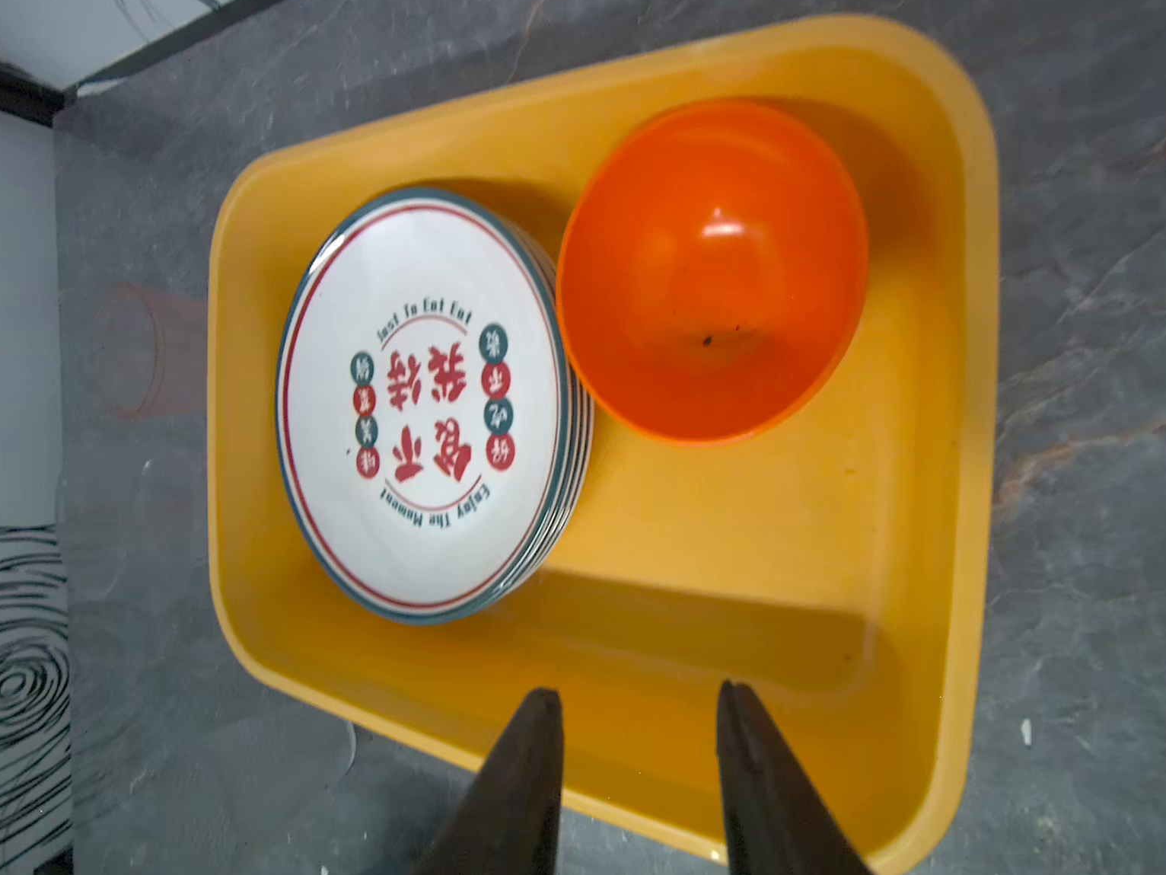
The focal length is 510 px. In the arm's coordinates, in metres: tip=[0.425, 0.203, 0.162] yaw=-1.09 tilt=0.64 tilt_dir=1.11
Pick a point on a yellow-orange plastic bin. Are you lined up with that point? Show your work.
Yellow-orange plastic bin: at (782, 563)
Spot straight below the gripper: (761, 550)
Error right in the picture ~ 0.009 m
Error up in the picture ~ -0.005 m
Picture right, in the arm's axes = (cos(yaw), sin(yaw)) = (cos(-1.09), sin(-1.09)) = (0.462, -0.887)
Picture up, in the arm's axes = (-sin(yaw), cos(yaw)) = (0.887, 0.462)
Move = error right * picture right + error up * picture up = 0.009 * (0.462, -0.887) + (-0.005) * (0.887, 0.462) = (0.000, -0.010) m
New position = tip + move = (0.425, 0.203) + (0.000, -0.010) = (0.425, 0.193) m
Distance to move = sqrt(0.000**2 + (-0.010)**2) = 0.010 m
Lined up (within 0.02 m)? 0.010 < 0.02, so yes
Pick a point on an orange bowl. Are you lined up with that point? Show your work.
Orange bowl: at (711, 267)
Spot straight below the gripper: (761, 550)
Error right in the picture ~ -0.017 m
Error up in the picture ~ 0.115 m
Picture right, in the arm's axes = (cos(yaw), sin(yaw)) = (cos(-1.09), sin(-1.09)) = (0.462, -0.887)
Picture up, in the arm's axes = (-sin(yaw), cos(yaw)) = (0.887, 0.462)
Move = error right * picture right + error up * picture up = -0.017 * (0.462, -0.887) + 0.115 * (0.887, 0.462) = (0.094, 0.068) m
New position = tip + move = (0.425, 0.203) + (0.094, 0.068) = (0.519, 0.271) m
Distance to move = sqrt(0.094**2 + 0.068**2) = 0.116 m
Lined up (within 0.02 m)? 0.116 >= 0.02, so no
